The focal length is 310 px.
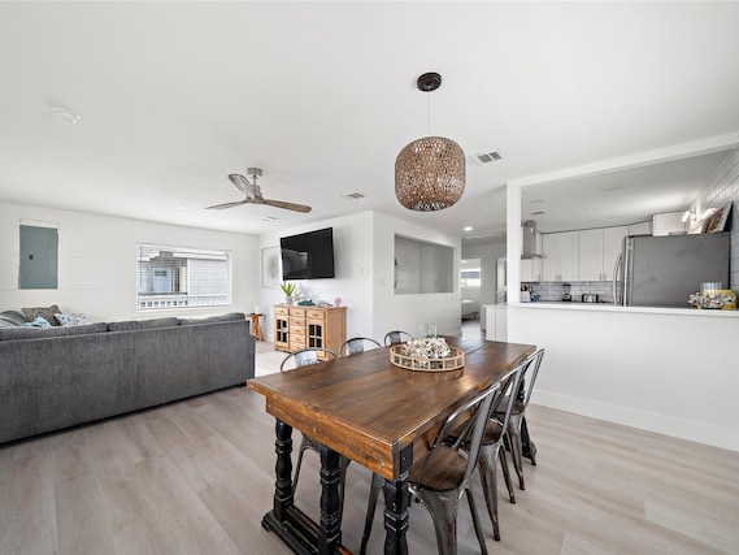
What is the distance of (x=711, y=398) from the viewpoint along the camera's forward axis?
2700 mm

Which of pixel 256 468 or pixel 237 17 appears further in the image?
pixel 256 468

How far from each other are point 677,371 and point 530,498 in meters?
1.99

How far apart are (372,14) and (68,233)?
595 centimetres

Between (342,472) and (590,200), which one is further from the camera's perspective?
(590,200)

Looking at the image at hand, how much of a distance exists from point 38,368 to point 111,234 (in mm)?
3613

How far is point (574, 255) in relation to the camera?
655 centimetres

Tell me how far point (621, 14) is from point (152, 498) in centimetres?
346

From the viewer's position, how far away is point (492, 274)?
29.5 feet

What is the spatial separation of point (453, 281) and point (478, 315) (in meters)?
3.54

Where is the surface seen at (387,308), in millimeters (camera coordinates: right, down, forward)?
(292, 549, 5420)

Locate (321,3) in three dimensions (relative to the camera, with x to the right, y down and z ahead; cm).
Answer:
(-21, -116, 130)

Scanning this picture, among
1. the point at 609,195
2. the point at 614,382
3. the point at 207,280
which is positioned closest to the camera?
the point at 614,382

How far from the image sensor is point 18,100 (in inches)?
74.4

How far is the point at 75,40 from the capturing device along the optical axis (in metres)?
1.44

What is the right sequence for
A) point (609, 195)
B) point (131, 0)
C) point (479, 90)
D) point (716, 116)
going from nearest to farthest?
point (131, 0) < point (479, 90) < point (716, 116) < point (609, 195)

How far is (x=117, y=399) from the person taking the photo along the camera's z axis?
2.78 m

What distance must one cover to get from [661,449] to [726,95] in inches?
99.8

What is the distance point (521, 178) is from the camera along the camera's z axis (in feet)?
11.6

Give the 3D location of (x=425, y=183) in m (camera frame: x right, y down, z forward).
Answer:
(0.30, -0.52, 1.73)

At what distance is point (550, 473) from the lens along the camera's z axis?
2.16 m

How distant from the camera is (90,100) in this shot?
1.92 m
